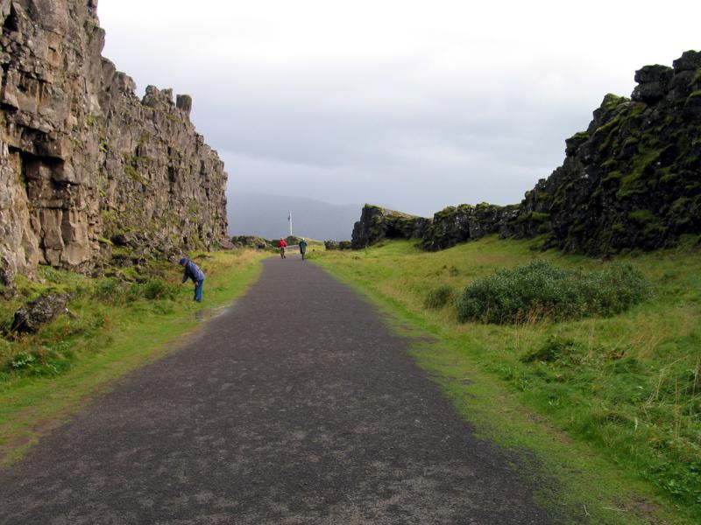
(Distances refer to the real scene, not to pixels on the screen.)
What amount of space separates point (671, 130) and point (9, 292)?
32.3 meters

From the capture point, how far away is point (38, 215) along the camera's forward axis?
24750mm

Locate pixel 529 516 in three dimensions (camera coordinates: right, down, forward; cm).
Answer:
(178, 253, 514)

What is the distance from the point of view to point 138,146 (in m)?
55.5

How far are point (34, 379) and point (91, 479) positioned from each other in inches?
210

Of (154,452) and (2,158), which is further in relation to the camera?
(2,158)

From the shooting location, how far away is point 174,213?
214 ft

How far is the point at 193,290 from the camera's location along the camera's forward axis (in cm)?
2309

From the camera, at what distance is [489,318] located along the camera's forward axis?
1611 centimetres

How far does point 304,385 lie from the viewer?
963cm

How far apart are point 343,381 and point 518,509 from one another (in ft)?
16.3

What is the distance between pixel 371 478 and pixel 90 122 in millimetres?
34628

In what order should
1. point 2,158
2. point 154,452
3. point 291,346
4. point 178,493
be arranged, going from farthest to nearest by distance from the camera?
point 2,158
point 291,346
point 154,452
point 178,493

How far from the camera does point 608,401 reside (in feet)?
26.8

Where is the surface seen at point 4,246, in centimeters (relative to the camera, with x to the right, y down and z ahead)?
(-1230, -58, 1836)

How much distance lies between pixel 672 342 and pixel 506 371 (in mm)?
4173

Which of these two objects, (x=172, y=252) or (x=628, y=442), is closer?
(x=628, y=442)

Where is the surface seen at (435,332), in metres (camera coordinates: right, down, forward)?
(2.55, 2.11, 15.42)

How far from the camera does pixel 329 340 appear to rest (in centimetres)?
1371

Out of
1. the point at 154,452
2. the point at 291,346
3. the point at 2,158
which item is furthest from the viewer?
the point at 2,158

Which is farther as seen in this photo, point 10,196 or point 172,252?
point 172,252

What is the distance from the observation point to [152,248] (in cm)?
4194

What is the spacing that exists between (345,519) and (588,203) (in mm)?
33585
